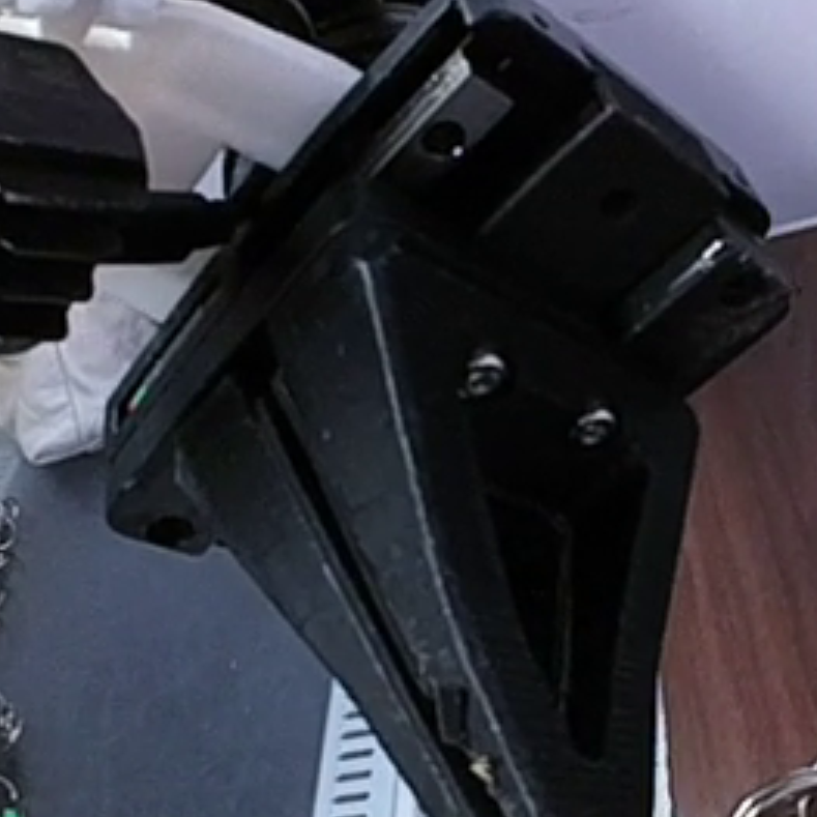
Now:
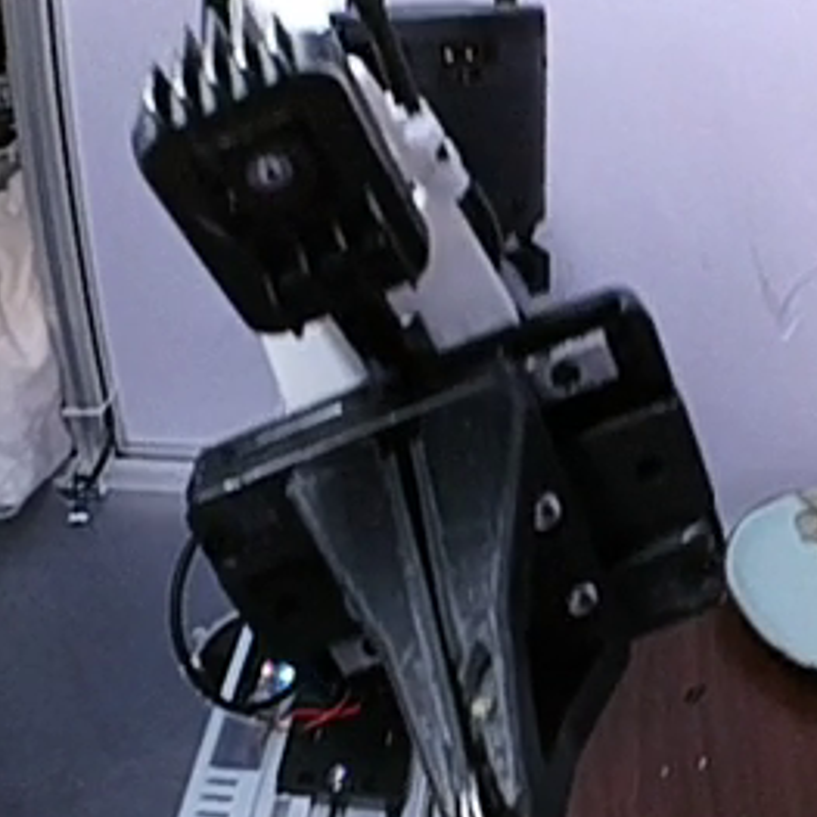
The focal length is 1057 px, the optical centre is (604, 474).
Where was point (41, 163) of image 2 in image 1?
hidden
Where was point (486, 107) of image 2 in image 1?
moved
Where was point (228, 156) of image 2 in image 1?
moved
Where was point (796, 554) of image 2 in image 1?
out of view
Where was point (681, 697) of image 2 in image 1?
out of view
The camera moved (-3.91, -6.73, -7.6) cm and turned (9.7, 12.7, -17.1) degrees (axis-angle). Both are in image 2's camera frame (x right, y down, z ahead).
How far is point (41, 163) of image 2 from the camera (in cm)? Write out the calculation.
Match in image 1: hidden, so can't triangulate
Depth ≈ 61.8 cm
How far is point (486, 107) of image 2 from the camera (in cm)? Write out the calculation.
Match in image 1: it moved, so can't triangulate
Depth ≈ 24.2 cm
